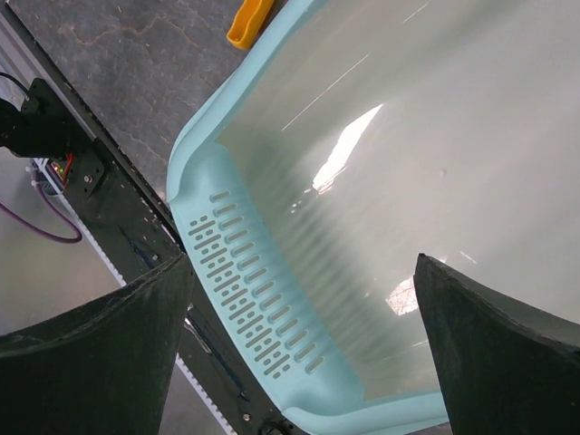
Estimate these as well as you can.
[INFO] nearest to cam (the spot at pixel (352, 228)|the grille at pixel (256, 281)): The grille at pixel (256, 281).
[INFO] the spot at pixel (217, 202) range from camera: 36.0 centimetres.
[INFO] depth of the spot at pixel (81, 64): 57.3 centimetres.
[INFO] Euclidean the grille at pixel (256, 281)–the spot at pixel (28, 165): 51.4 centimetres.
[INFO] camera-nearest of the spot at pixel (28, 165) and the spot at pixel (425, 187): The spot at pixel (425, 187).
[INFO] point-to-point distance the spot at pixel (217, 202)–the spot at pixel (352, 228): 14.3 centimetres.
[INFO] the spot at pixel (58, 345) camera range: 7.3 centimetres.
